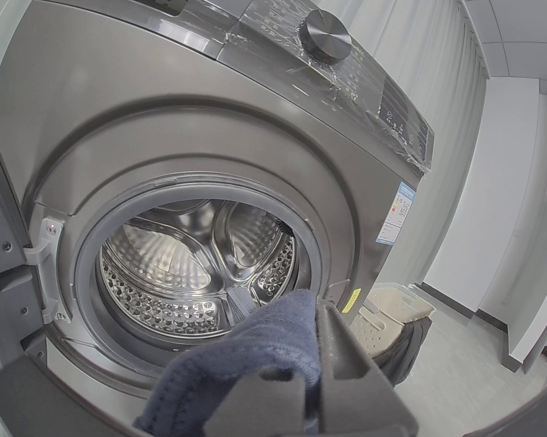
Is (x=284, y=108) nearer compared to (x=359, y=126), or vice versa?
(x=284, y=108)

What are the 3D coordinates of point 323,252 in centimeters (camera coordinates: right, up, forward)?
(6.9, -4.9, 28.5)

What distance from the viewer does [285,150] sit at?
0.677ft

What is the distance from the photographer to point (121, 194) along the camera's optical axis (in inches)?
6.37

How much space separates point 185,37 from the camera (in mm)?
123

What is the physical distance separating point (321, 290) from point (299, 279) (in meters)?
0.04

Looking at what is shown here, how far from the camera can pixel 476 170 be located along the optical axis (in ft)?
5.07

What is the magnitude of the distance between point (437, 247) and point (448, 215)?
0.37 m

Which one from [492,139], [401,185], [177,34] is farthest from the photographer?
[492,139]

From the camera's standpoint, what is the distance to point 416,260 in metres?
1.69

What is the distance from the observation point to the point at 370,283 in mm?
357

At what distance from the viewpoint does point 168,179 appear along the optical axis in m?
0.17

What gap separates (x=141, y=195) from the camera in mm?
167

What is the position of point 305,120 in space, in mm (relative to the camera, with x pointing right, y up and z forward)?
(31, 99, 190)

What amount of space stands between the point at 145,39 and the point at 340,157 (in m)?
0.23

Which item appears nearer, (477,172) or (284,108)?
(284,108)

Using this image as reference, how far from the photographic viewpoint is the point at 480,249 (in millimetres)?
1459

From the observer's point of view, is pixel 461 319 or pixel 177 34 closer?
pixel 177 34

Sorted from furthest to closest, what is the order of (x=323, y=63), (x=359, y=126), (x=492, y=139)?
(x=492, y=139), (x=359, y=126), (x=323, y=63)

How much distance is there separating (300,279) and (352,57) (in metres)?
0.31

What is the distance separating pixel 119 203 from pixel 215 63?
0.14 meters

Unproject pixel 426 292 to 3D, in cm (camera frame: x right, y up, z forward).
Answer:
(167.3, -89.7, 186.1)

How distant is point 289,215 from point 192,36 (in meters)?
0.20
